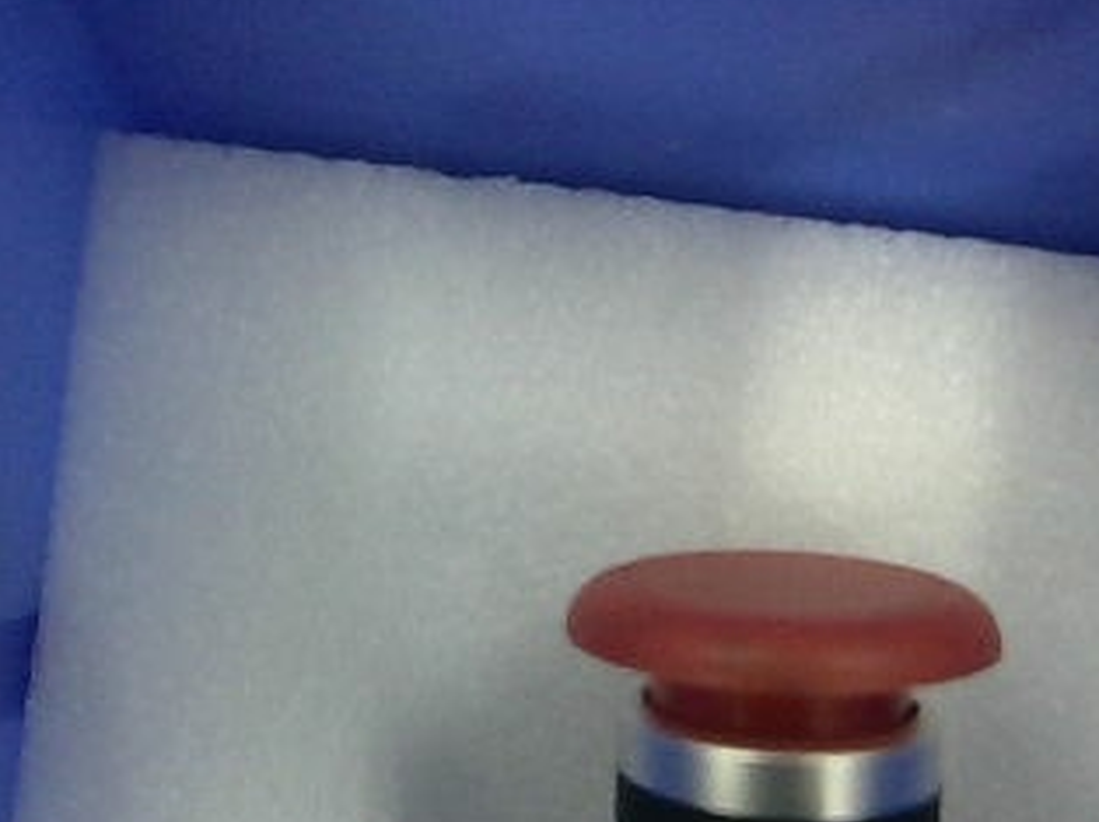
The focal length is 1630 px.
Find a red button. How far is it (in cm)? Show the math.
Position in the image: (761, 648)
Edge pixels: (571, 639), (994, 660)
Size in pixels = sqrt((994 - 571)^2 + (660 - 639)^2) = 424 px
Actual size: about 4.0 cm
Distance = focal length * actual size / size in pixels = 1630 * 4.0 / 424 = 15.4 cm
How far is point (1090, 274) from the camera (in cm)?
16.5
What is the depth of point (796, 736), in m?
0.14
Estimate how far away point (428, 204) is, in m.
0.17
